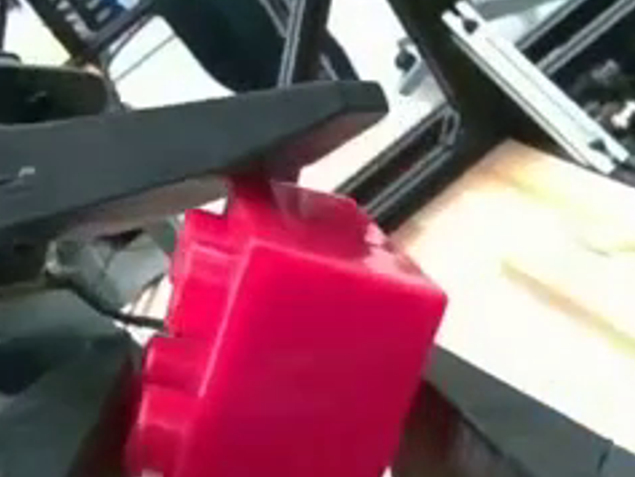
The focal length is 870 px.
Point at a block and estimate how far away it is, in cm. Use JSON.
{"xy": [279, 381], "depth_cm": 8.1}
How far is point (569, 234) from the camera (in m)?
0.543
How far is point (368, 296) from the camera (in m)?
0.078
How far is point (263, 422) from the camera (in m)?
0.082
